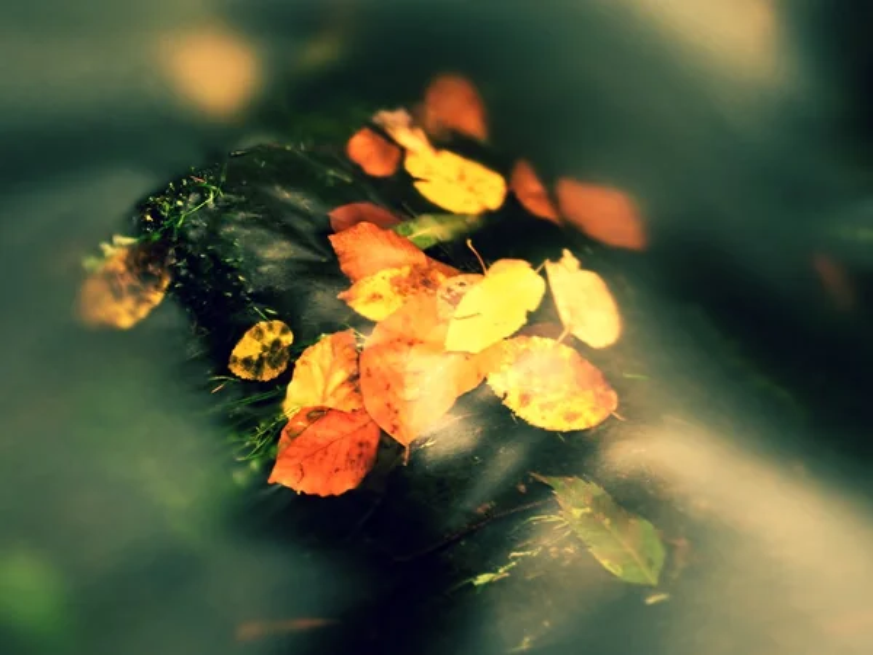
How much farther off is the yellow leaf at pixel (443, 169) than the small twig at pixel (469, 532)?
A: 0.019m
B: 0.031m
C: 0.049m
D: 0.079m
D
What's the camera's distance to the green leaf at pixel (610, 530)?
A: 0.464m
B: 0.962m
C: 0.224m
A
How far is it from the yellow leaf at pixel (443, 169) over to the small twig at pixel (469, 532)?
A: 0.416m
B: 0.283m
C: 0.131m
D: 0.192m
D
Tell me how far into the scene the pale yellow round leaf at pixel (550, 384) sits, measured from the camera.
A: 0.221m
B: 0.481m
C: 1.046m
B
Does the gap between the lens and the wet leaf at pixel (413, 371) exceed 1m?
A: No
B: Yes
A
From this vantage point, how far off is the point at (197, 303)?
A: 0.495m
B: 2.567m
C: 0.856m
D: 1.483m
A
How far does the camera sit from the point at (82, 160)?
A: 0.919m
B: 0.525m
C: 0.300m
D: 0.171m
B
